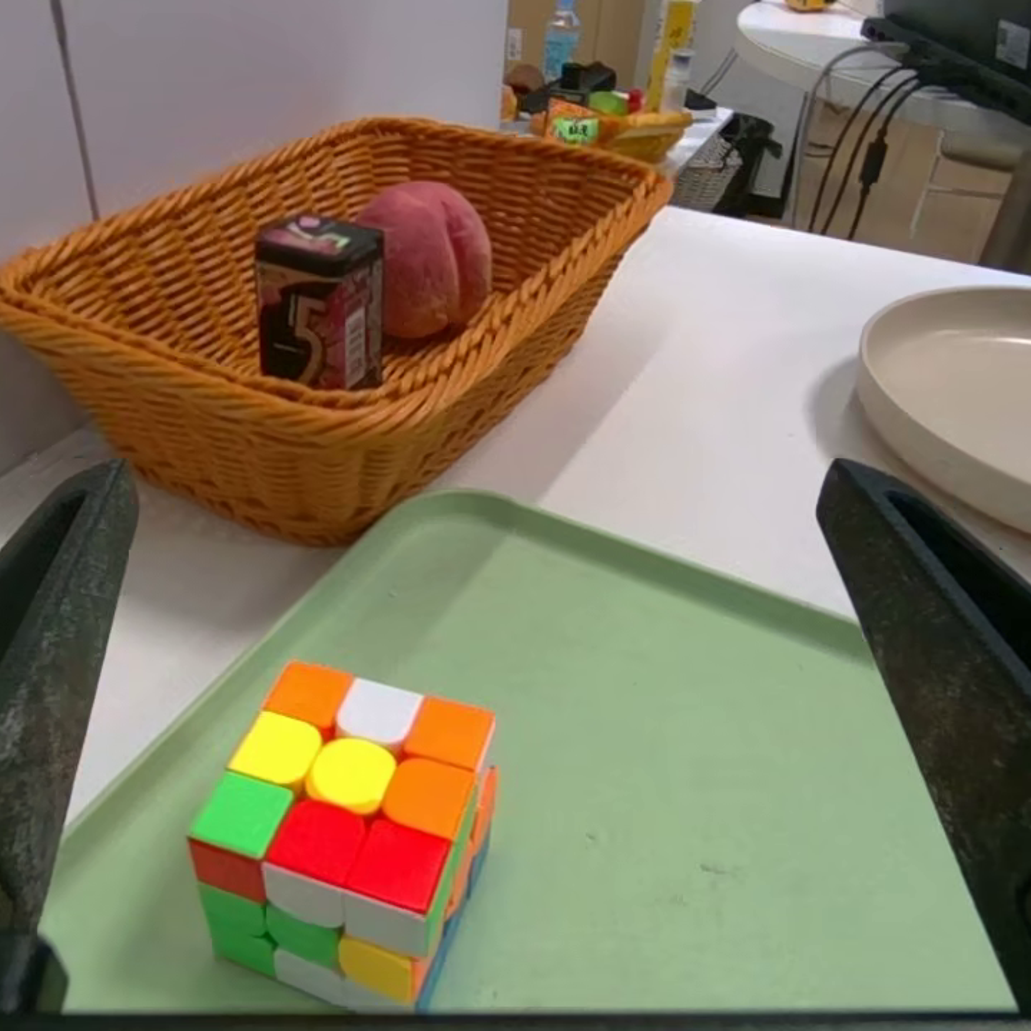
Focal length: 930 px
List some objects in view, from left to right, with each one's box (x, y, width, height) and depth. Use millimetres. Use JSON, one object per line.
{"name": "green tray", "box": [42, 491, 970, 520], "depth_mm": 272}
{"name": "colorful puzzle cube", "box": [189, 663, 308, 348], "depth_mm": 195}
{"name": "pink peach", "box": [357, 182, 136, 157], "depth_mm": 428}
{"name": "clear plastic bottle", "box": [659, 49, 34, 64], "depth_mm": 1439}

